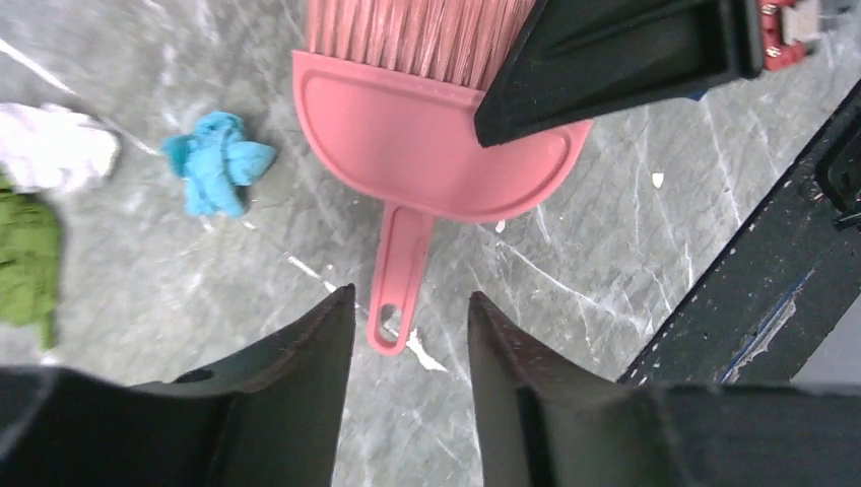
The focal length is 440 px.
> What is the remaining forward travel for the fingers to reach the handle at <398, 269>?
approximately 3.9 centimetres
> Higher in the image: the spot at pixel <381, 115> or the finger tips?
the spot at pixel <381, 115>
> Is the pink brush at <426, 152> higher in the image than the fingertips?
yes
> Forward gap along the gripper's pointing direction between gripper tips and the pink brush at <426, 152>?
approximately 6.0 centimetres
